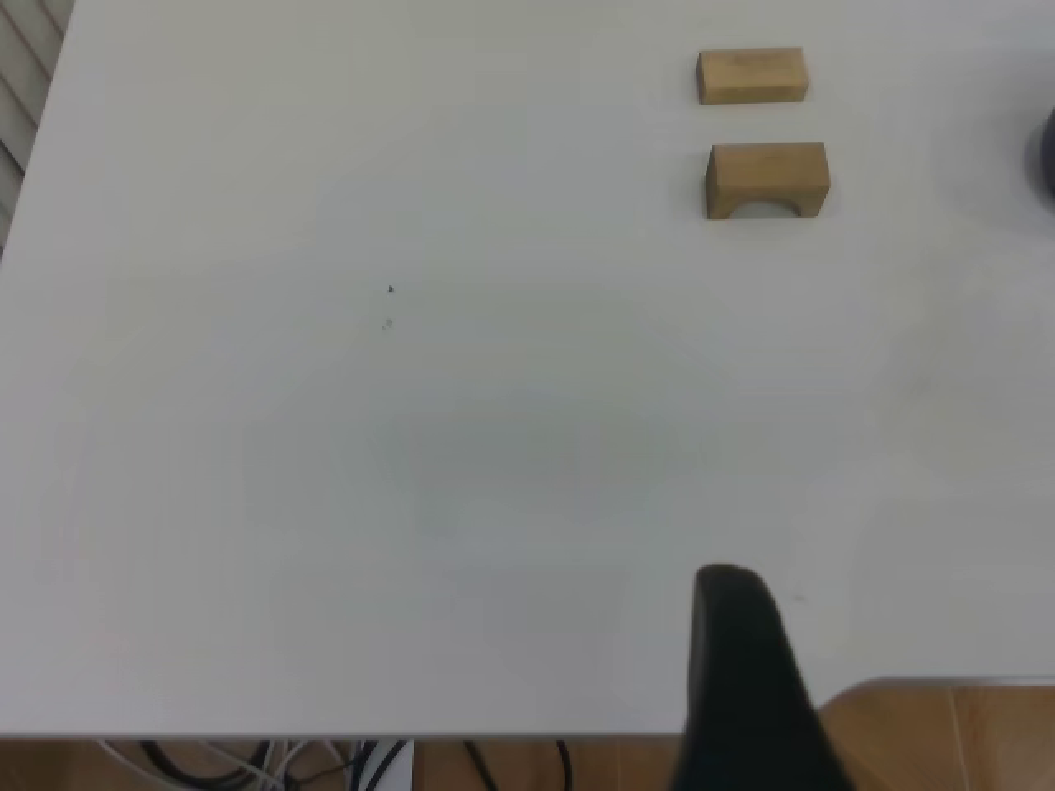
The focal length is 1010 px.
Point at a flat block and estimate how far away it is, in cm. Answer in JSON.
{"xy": [754, 78], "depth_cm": 58.8}
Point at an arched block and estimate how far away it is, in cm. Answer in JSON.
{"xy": [767, 180], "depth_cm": 54.0}
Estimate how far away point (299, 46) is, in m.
0.619
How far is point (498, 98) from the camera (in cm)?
60.1
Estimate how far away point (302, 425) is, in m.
0.508
